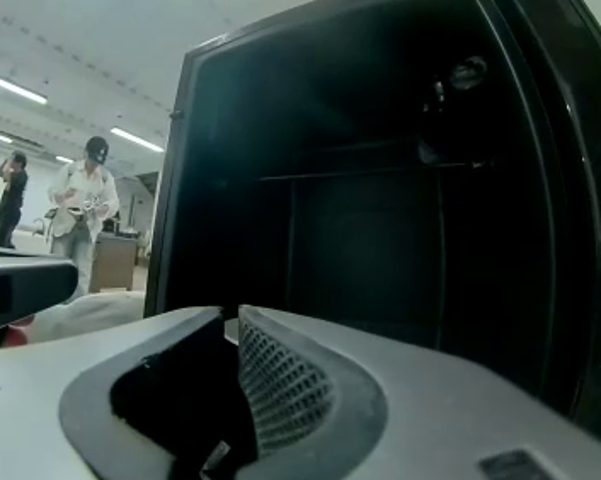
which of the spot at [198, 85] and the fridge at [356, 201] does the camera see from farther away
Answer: The fridge at [356, 201], by depth.
